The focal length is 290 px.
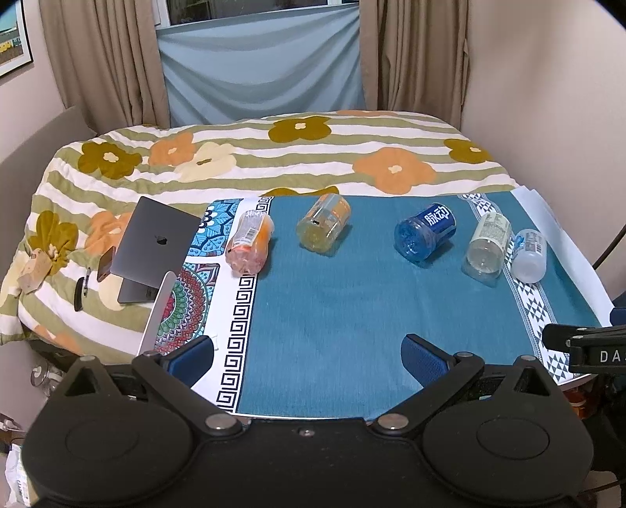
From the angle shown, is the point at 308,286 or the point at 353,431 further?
the point at 308,286

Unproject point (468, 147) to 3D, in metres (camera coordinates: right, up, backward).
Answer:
(0.663, 0.508, -0.990)

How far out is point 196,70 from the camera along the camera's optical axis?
1.24 meters

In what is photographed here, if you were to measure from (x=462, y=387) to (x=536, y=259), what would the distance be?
0.40m

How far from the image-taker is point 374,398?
29.5 centimetres

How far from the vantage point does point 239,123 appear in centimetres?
118.3

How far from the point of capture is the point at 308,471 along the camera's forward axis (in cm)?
4.6

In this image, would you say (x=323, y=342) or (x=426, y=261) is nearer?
(x=323, y=342)

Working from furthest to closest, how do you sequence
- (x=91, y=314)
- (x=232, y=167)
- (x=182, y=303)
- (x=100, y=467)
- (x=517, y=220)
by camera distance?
(x=232, y=167) → (x=91, y=314) → (x=517, y=220) → (x=182, y=303) → (x=100, y=467)

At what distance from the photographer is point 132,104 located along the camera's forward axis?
1179 mm

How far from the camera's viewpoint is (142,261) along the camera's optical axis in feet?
2.04

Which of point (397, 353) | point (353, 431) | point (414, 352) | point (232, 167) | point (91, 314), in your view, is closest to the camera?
point (353, 431)

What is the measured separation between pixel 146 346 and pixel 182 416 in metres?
0.32

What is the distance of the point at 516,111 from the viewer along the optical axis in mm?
825

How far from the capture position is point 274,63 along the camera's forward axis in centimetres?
127.6

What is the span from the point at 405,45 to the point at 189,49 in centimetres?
112.8

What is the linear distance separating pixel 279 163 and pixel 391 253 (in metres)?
0.69

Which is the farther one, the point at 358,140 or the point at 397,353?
the point at 358,140

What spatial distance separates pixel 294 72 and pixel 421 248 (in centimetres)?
143.2

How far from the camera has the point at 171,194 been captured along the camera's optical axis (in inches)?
36.33

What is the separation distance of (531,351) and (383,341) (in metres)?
0.22

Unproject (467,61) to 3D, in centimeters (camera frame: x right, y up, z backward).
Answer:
(79.9, 104.9, -100.7)

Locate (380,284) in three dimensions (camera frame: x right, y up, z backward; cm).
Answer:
(10.2, -1.9, -39.8)
